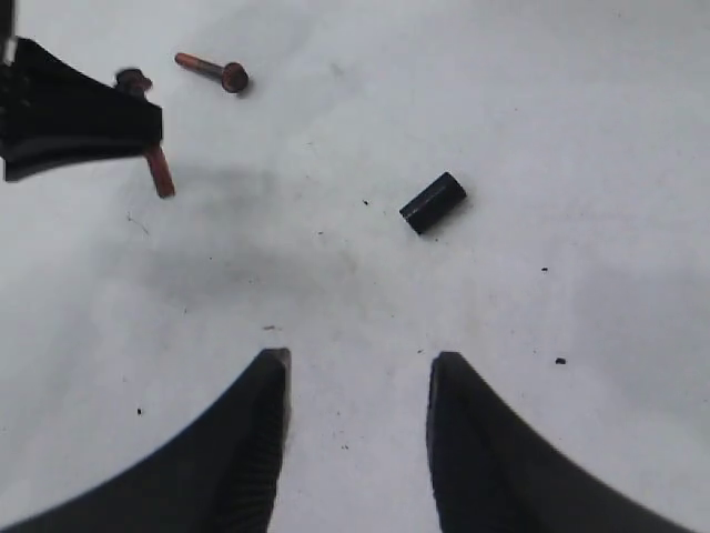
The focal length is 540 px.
> How far is the loose sleeve at <433, 201> from me, looking through this camera, in m? Roughly is fine. Number only.
0.28
> How far is the point at <508, 339> from me, looking through this camera, in m? Roughly is fine. Number only.
0.26
> How far is the point at <509, 30> from me, looking through this camera, in m? Roughly is fine. Number only.
0.32
> How far is the point at <67, 188> from me, looking through this camera, in m? Roughly is fine. Number only.
0.41
> How far is the point at <185, 348> from me, looking through this camera, in m? Roughly is fine. Number only.
0.33
> How far is the point at <500, 44> from me, looking through this camera, in m? Roughly is fine. Number only.
0.31
> the point at <693, 420> vs the point at <344, 254>, which is further away
point at <344, 254>
